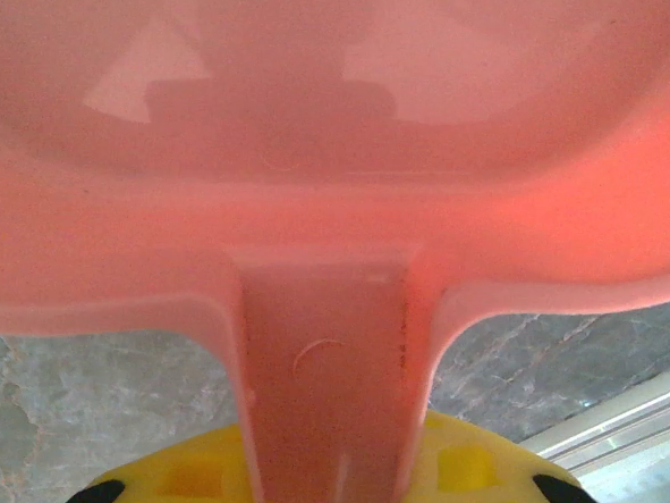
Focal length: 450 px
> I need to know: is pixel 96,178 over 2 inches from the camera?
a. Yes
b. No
a. Yes
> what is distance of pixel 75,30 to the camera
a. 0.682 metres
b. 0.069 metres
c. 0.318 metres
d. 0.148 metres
b. 0.069 metres
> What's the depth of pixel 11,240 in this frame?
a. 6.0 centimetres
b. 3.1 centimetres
a. 6.0 centimetres
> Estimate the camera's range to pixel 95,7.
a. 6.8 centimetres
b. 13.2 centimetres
a. 6.8 centimetres
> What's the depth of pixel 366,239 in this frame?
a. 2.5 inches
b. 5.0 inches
a. 2.5 inches
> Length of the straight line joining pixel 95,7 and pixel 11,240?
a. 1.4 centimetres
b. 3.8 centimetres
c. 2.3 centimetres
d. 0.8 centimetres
b. 3.8 centimetres
